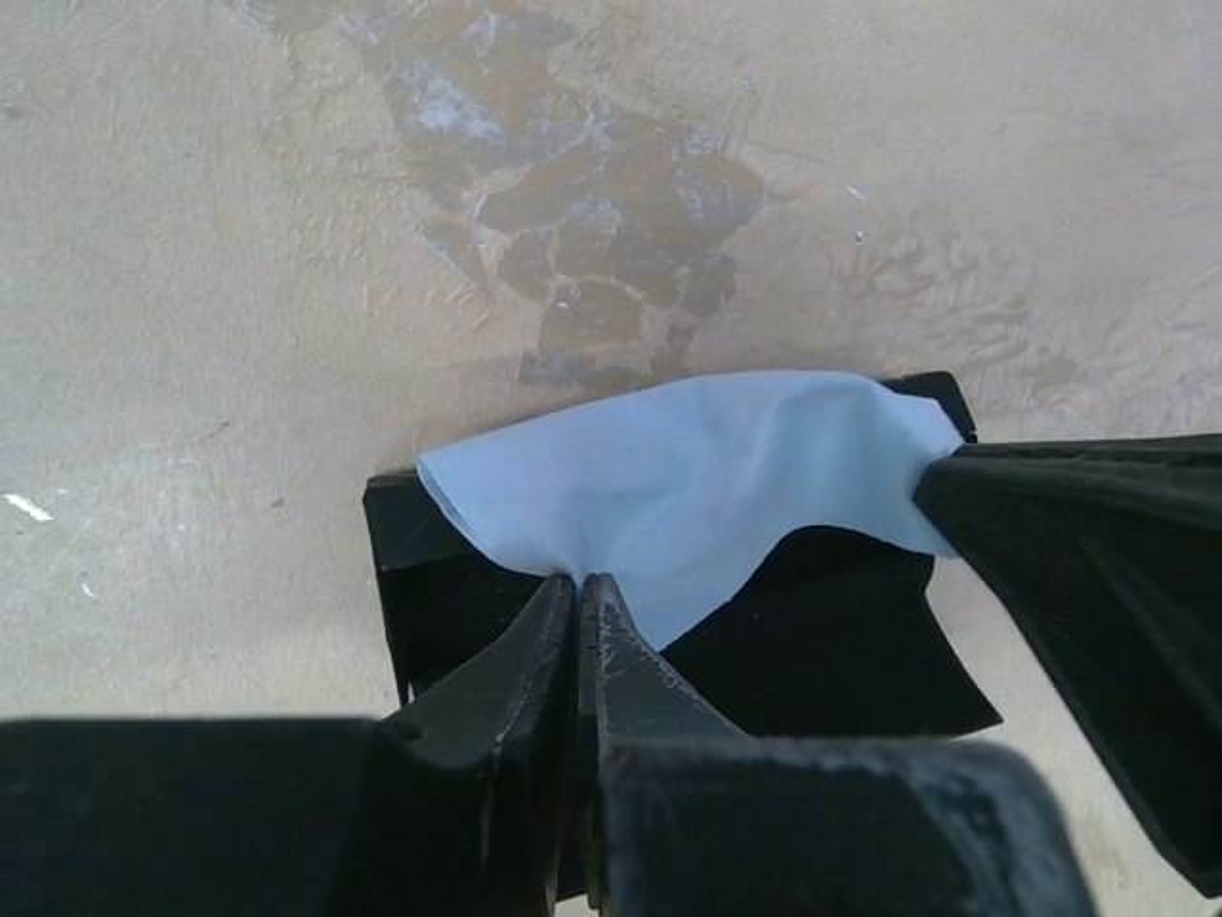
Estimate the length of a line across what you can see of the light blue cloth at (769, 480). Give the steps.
Real size ≈ 10.4 cm
Opposite edges: (500, 563), (951, 425)
Apparent size = √((951 - 500)² + (563 - 425)²) = 472 px
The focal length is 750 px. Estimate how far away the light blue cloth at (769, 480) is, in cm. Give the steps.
Depth = focal length · real size / apparent size = 750 · 10.4 / 472 = 16.5 cm
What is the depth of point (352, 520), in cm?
19.0
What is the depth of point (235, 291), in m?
0.180
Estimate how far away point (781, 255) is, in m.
0.219
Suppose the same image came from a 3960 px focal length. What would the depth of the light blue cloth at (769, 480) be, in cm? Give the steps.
Depth = focal length · real size / apparent size = 3960 · 10.4 / 472 = 87.3 cm
